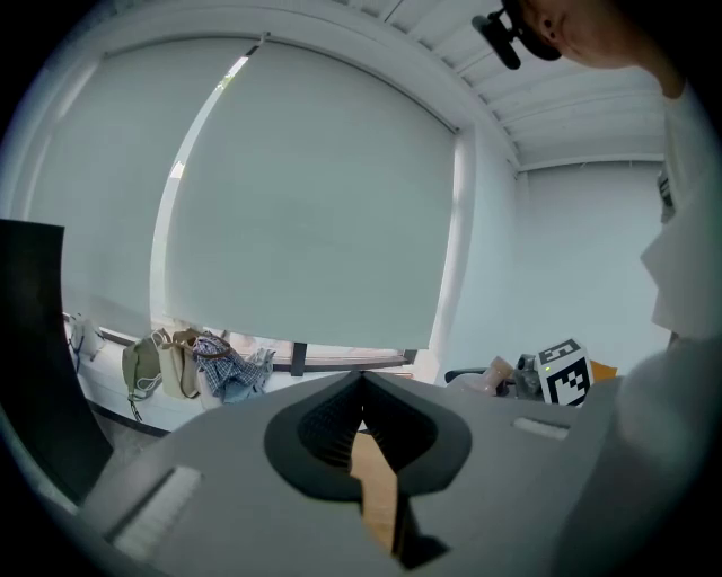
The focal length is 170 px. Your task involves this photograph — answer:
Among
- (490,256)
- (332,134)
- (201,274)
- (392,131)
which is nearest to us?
(201,274)

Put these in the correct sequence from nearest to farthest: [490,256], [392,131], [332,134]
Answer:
[332,134], [392,131], [490,256]

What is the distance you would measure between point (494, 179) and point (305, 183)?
4.750 ft

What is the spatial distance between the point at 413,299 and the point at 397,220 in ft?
1.729

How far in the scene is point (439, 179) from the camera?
1.097 metres

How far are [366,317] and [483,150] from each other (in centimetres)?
166.6

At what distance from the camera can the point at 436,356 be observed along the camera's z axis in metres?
1.162

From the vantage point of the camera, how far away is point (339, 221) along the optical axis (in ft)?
2.873

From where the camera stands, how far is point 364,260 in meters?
0.962

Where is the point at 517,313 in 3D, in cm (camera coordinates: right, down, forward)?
(140.7, 24.6, 119.1)

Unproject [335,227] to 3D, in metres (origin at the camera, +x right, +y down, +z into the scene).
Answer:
(-0.130, -0.318, 0.875)

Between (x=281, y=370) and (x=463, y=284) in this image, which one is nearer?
(x=281, y=370)

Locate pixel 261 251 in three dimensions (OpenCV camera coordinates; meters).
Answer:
(-0.481, -0.169, 0.753)

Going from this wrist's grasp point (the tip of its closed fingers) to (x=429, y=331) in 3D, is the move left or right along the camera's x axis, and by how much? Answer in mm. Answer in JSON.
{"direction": "right", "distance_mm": 512}

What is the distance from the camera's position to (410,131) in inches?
37.56

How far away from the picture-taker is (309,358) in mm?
1063

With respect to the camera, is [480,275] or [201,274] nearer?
[201,274]

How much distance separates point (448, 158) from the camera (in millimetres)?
1112

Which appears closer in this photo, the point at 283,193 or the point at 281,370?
the point at 283,193

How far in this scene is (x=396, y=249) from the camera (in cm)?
102.6

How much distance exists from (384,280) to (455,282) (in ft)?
1.800

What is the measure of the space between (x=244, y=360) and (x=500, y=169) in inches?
88.06

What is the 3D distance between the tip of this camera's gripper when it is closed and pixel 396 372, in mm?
1285

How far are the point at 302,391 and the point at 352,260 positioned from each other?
0.878 meters

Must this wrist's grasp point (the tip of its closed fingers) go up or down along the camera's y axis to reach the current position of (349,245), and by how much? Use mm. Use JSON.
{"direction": "up", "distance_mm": 281}

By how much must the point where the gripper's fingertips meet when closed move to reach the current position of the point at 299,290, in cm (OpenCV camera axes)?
(-32.2, -3.4, 74.3)

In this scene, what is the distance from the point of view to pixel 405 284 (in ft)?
3.540
